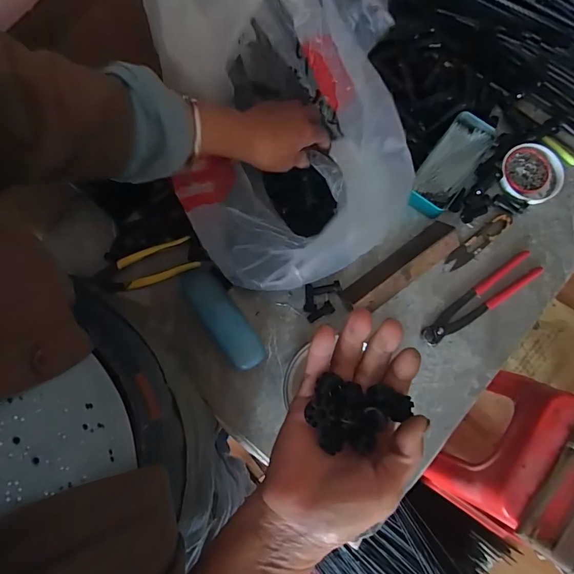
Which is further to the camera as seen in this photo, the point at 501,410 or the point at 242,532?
the point at 501,410

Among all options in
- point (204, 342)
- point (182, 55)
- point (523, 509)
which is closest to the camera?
point (182, 55)

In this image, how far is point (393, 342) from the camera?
274 mm

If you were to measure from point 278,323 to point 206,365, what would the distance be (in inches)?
4.59

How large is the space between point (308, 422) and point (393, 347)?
0.252ft

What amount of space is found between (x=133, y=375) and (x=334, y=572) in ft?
4.06

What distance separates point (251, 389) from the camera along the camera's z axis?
0.55m

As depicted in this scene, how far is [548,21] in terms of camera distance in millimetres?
643

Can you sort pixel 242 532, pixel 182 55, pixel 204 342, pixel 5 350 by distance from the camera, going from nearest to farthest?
pixel 5 350
pixel 242 532
pixel 182 55
pixel 204 342

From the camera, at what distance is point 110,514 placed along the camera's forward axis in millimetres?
189

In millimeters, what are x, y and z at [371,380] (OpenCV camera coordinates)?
(61, 66, 286)

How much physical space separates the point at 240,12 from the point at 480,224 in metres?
0.45

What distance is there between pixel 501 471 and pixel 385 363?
78.2 centimetres

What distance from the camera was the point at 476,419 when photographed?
54.97 inches

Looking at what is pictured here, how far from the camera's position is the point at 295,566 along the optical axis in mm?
253

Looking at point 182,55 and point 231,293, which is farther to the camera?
point 231,293

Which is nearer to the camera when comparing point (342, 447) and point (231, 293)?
point (342, 447)

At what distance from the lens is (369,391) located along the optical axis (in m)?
0.28

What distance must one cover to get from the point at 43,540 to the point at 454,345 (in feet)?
1.74

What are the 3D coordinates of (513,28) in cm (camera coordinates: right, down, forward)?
(36.5, -41.5, 64.5)

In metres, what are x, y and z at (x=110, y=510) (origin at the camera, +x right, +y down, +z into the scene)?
(-0.084, 0.106, 0.191)

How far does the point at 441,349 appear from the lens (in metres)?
0.57

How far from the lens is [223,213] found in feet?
1.44
